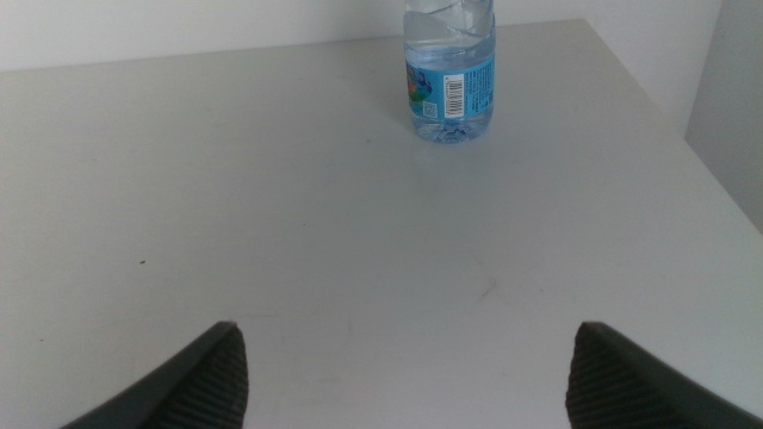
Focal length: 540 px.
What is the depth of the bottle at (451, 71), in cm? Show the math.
True size ≈ 6.2 cm
Opposite edges: (407, 71), (494, 71)
Apparent size = 494 - 407 = 87 px
Depth = focal length · true size / apparent size = 540 · 6.2 / 87 = 38.5 cm
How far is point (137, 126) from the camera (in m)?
0.494
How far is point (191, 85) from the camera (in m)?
0.557
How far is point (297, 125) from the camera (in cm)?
46.9
